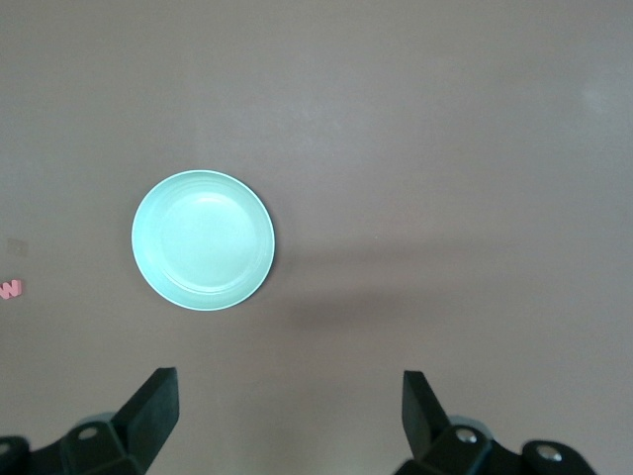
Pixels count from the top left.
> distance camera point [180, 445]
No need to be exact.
About 602mm.
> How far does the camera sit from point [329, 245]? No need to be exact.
About 555mm.
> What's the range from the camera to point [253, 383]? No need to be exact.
About 587mm.
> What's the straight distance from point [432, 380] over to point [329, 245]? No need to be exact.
About 262mm.
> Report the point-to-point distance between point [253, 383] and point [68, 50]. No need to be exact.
About 541mm.
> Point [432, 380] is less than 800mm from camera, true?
Yes.
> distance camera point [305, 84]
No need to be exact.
About 523mm.
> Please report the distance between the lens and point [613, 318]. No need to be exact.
About 568mm.
